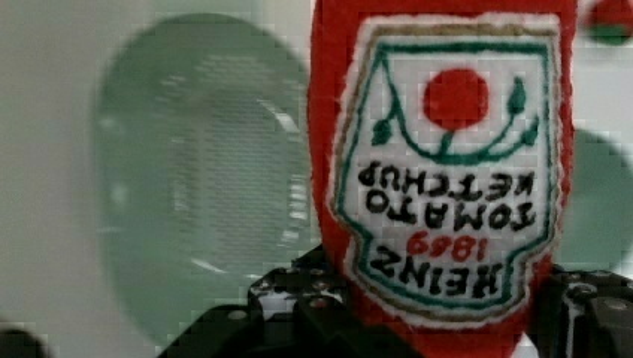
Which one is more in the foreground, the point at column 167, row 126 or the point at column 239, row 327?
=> The point at column 239, row 327
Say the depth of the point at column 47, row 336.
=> 14.1 in
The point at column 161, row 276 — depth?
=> 14.0 in
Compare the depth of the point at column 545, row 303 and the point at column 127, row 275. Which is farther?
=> The point at column 127, row 275
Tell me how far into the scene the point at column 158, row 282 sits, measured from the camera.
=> 14.0 in
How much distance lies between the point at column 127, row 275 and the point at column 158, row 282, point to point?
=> 1.0 in
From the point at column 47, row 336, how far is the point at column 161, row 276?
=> 4.0 in
